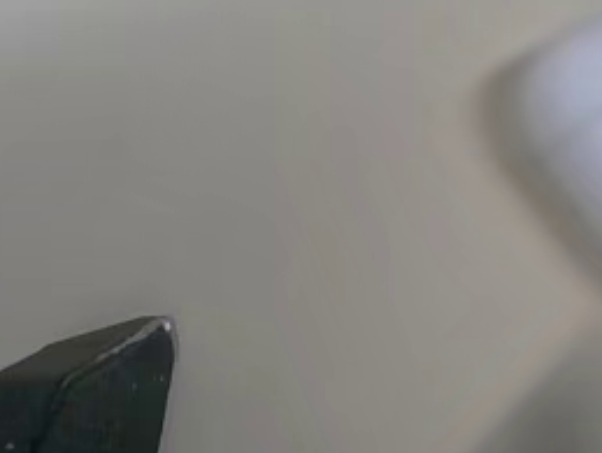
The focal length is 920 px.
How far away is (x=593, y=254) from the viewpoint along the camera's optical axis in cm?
13.0

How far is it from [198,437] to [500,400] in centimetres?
4.0

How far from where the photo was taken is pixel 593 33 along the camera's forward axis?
0.137 metres

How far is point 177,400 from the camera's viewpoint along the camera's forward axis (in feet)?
0.327

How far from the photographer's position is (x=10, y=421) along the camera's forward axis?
72mm

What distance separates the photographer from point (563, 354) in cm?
12.2

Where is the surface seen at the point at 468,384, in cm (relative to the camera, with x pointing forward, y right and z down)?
(11.5, 2.1, 2.0)

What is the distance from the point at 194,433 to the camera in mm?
99

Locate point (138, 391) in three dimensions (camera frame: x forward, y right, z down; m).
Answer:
(0.091, -0.016, 0.016)

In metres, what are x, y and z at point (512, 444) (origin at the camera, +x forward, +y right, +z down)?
(0.113, 0.027, 0.028)

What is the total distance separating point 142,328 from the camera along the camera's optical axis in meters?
0.096

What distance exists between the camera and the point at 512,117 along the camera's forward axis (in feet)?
0.442

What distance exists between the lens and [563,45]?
136 millimetres
